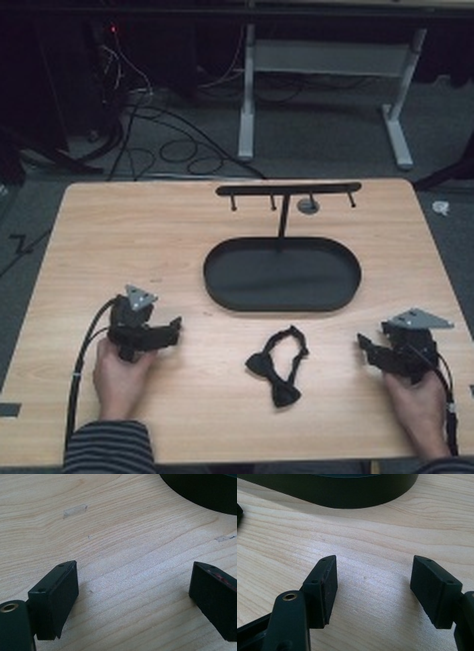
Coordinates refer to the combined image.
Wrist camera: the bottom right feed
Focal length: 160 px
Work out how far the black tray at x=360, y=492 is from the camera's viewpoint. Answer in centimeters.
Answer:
Its depth is about 13 cm.
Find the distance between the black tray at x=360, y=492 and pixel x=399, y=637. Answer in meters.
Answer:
Just about 0.11 m.
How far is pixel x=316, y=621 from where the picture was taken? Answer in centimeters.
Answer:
The depth is 7 cm.
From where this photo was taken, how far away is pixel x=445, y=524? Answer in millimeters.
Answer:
Looks like 134 mm.
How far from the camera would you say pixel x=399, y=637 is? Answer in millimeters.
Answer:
Pixel x=399, y=637 sits about 93 mm away.
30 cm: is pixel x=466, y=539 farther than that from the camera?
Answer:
No
